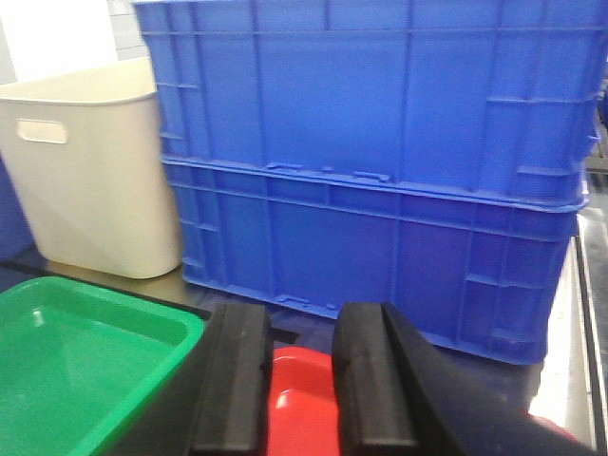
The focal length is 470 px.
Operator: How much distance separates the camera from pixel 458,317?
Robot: About 445mm.
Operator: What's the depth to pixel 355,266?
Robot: About 475mm.
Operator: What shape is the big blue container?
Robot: It is rectangular, like a box.
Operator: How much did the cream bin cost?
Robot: Can't tell from the photo.
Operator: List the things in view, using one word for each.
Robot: Crates, bin, tray, gripper, table
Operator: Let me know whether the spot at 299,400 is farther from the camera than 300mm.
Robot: Yes.
